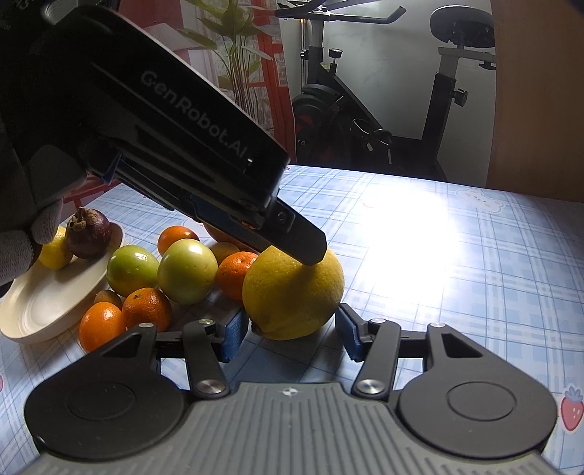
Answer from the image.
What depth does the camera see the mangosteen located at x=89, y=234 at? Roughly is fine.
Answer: 0.24 m.
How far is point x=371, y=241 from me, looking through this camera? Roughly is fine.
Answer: 0.24 m.
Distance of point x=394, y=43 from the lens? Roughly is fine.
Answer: 0.89 m.
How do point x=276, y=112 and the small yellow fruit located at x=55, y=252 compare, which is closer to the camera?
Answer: The small yellow fruit located at x=55, y=252.
